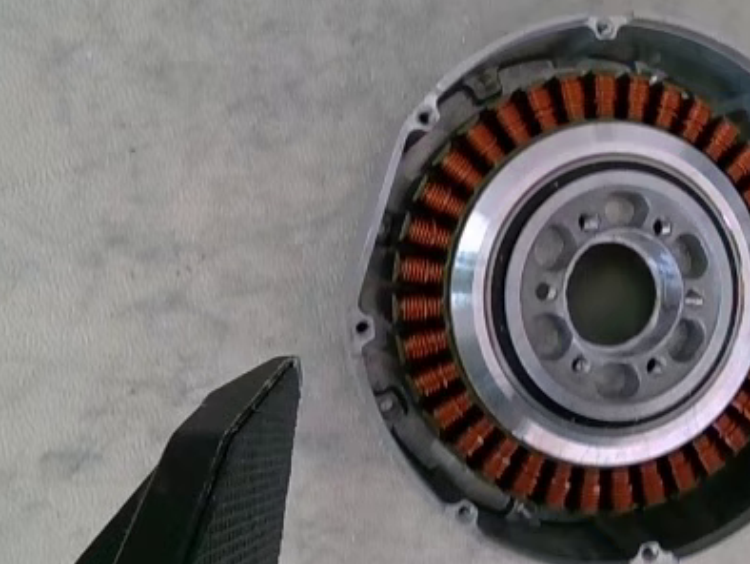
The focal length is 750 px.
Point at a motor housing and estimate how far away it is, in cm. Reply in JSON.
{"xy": [604, 296], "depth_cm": 13.3}
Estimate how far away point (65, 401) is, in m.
0.12
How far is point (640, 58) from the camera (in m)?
0.13
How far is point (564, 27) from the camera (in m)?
0.13
